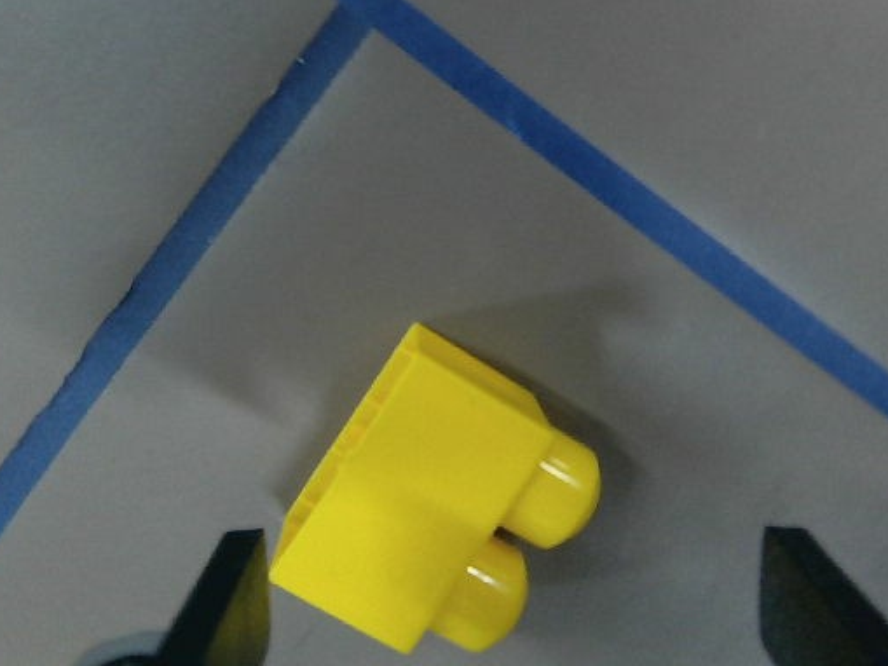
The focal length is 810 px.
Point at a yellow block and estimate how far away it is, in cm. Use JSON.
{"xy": [447, 455], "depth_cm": 17.8}
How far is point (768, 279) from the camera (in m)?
0.207
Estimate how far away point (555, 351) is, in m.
0.207
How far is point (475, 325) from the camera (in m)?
0.205
